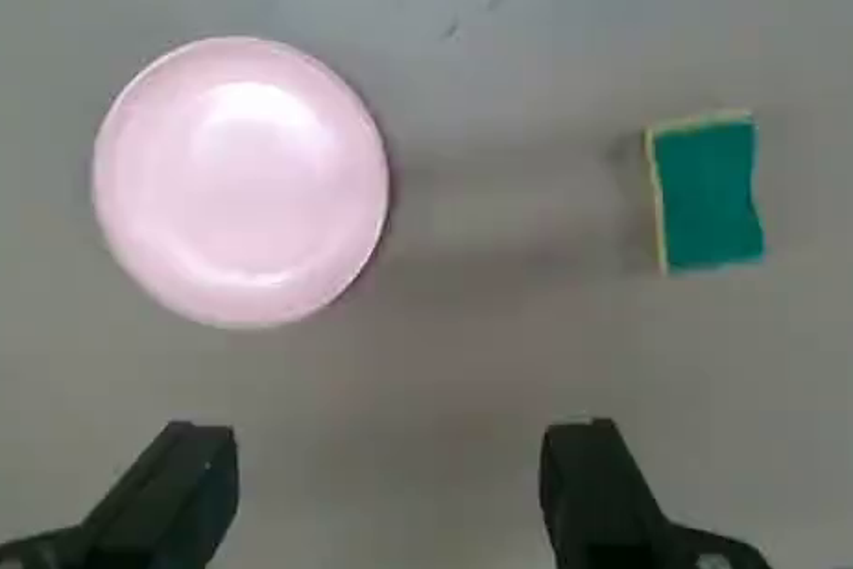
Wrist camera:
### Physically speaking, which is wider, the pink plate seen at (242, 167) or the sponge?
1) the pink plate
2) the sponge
1

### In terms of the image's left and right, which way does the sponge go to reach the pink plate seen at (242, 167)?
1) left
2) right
1

